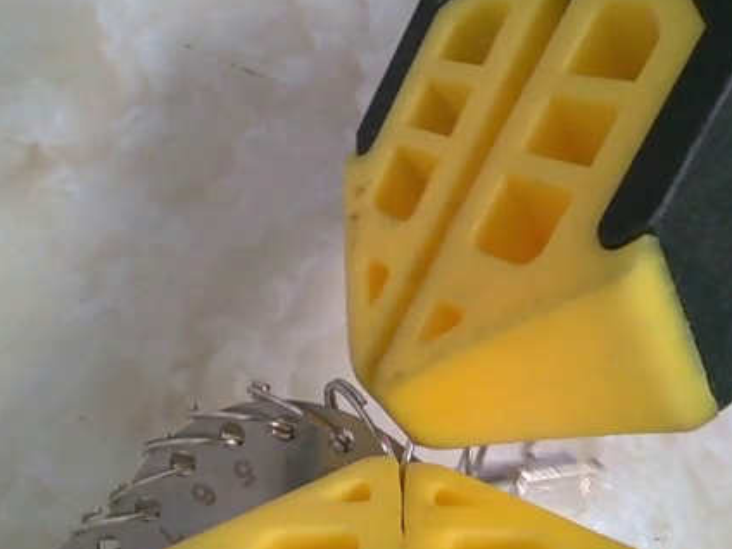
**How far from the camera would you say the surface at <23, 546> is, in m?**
Approx. 0.165m.

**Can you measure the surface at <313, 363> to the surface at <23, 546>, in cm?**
Approx. 8.4cm.

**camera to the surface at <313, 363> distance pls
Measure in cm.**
Approx. 20.3cm.

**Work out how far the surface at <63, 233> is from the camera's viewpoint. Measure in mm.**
Approx. 204mm.

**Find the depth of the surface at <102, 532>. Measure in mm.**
Approx. 115mm.

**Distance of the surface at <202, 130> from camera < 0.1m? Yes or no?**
No.

